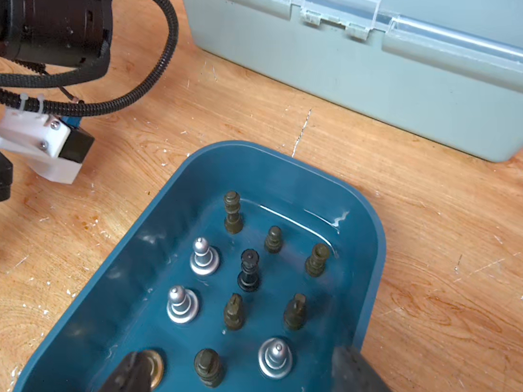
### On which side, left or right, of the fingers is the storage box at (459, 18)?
right

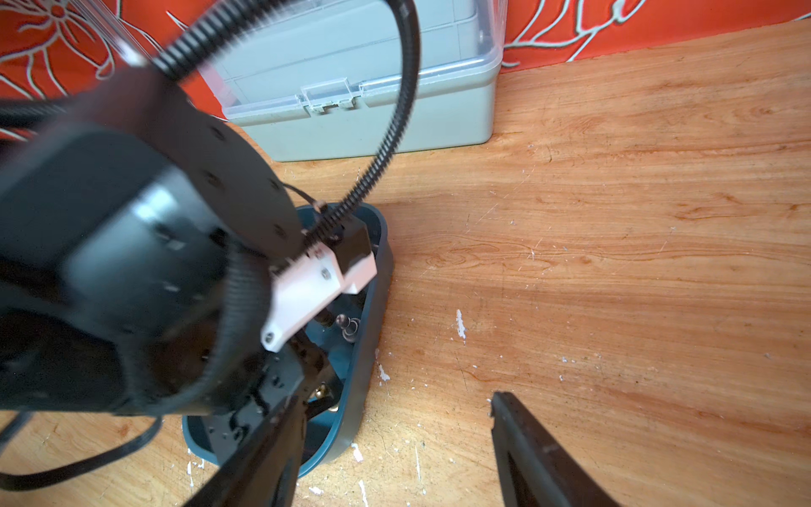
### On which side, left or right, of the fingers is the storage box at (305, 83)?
left

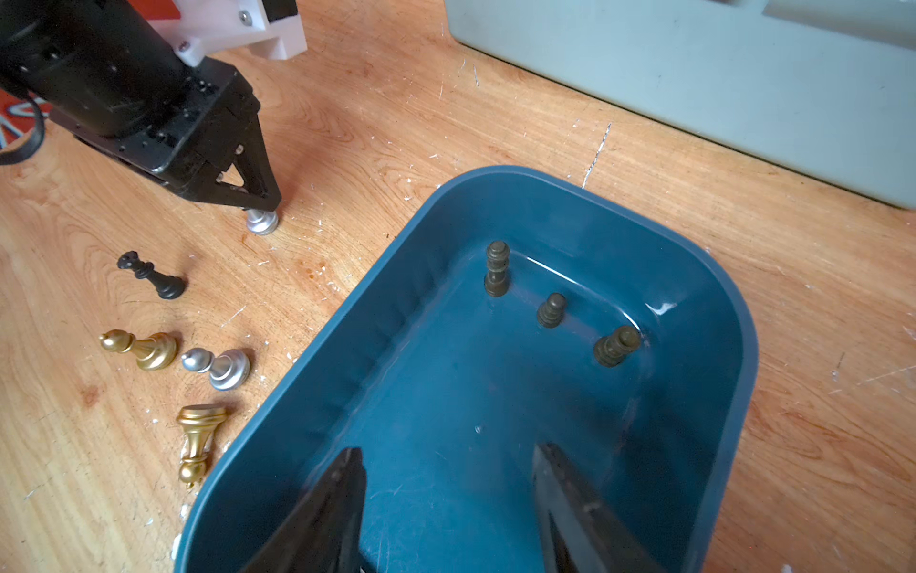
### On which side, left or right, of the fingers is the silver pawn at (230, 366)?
left

